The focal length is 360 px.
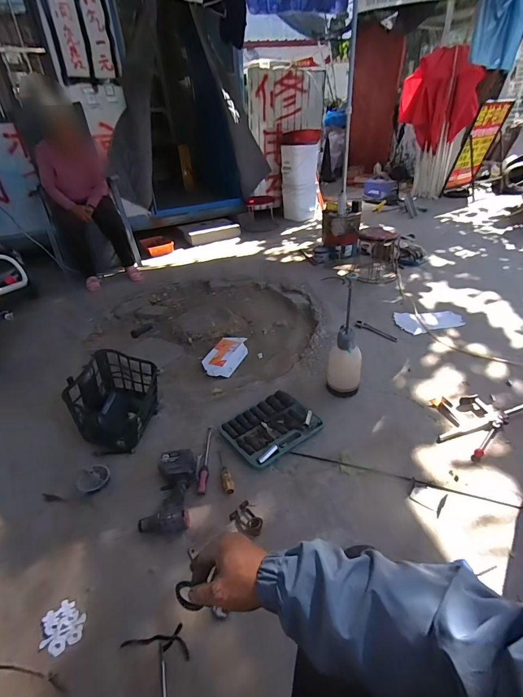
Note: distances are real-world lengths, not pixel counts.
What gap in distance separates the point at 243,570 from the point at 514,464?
42.34 inches

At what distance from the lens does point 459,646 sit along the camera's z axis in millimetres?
272

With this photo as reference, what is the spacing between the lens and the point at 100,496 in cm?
110.0

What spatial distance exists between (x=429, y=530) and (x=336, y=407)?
511 millimetres

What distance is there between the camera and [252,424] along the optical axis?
4.241ft

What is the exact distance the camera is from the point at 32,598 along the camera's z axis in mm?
880

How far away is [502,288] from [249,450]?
1879 mm

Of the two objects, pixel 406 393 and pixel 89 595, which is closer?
pixel 89 595

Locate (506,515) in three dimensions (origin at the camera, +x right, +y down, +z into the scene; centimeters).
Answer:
(67.2, 45.7, 98.4)

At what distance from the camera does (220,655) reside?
2.524 feet

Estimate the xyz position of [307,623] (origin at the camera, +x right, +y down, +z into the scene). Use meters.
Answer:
(0.046, 0.271, 0.354)

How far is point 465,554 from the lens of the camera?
0.922 m

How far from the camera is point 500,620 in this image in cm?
27.6

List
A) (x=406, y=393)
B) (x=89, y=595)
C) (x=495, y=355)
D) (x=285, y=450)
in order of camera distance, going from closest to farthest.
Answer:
(x=89, y=595), (x=285, y=450), (x=406, y=393), (x=495, y=355)

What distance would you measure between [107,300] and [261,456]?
1615mm

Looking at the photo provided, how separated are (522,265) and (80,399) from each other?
2.696 m

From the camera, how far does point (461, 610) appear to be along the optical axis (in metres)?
0.293

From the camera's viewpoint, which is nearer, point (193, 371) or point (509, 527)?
point (509, 527)

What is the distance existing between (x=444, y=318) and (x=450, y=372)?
48.0cm

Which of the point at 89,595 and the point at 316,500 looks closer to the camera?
the point at 89,595

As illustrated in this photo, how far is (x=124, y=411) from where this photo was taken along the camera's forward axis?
1.291 m

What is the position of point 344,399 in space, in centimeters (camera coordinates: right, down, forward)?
(32.7, 19.9, 140.8)

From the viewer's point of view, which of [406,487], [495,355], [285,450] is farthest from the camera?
[495,355]
